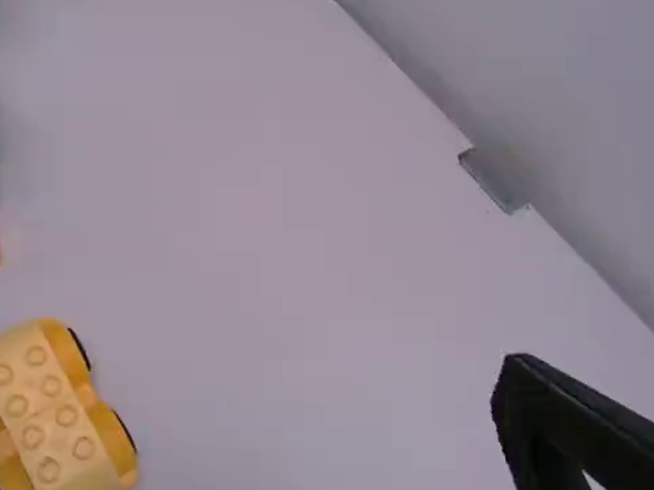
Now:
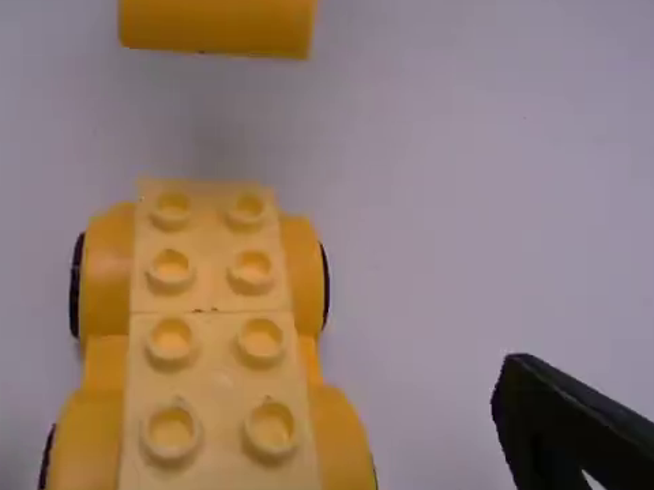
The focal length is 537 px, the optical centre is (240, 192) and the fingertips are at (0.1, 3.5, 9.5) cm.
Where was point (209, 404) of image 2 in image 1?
[57, 452]
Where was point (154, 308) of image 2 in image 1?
[18, 424]
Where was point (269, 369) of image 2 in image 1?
[73, 424]
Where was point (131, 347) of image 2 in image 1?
[16, 445]
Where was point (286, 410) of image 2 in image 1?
[86, 437]
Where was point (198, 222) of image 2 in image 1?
[16, 372]
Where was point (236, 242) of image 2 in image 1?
[37, 375]
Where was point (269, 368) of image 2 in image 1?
[73, 423]
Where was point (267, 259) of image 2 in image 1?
[54, 376]
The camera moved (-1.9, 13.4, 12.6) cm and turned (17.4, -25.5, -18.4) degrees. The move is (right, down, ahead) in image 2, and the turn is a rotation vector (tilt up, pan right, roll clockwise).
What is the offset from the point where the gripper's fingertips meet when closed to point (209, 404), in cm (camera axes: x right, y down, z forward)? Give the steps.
Same point in image 1: (57, 452)
Lens distortion: small
With the camera's turn undone = (57, 452) rotated by (-17.4, 25.5, 18.4) degrees = (182, 610)
Shift in y = 610 − 404 = 206 px
Pixels from centre = 610 − 192 = 418 px
Depth = (focal length × move down − pixels from centre × move ahead) / shift = (537 × 13.4 − 418 × 12.6) / 206 = (7195.8 − 5266.8) / 206 = 1929 / 206 = 9.4 cm
Right of the camera = (x − centre x) × depth / focal length = (209 − 240) × 9.4 / 537 = -0.5 cm
Down from the camera = (y − centre y) × depth / focal length = (404 − 192) × 9.4 / 537 = 3.7 cm
From the fingertips = (right, down, depth) − fingertips = (-0.5, 3.7, 9.4) − (0.1, 3.5, 9.5) = (-0.6, 0.2, -0.1) cm
Is that point where the fingertips would close? yes
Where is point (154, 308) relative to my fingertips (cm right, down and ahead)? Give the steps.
Same point in image 1: (18, 424)
Lens distortion: small
With the camera's turn undone = (18, 424) rotated by (-17.4, 25.5, 18.4) degrees = (160, 555)
Shift in y = 555 − 308 = 247 px
Pixels from centre = 555 − 192 = 363 px
Depth = (focal length × move down − pixels from centre × move ahead) / shift = (537 × 13.4 − 363 × 12.6) / 247 = (7195.8 − 4573.8) / 247 = 2622 / 247 = 10.6 cm
Right of the camera = (x − centre x) × depth / focal length = (154 − 240) × 10.6 / 537 = -1.7 cm
Down from the camera = (y − centre y) × depth / focal length = (308 − 192) × 10.6 / 537 = 2.3 cm
From the fingertips = (right, down, depth) − fingertips = (-1.7, 2.3, 10.6) − (0.1, 3.5, 9.5) = (-1.8, -1.2, 1.1) cm
Is that point where the fingertips would close? no
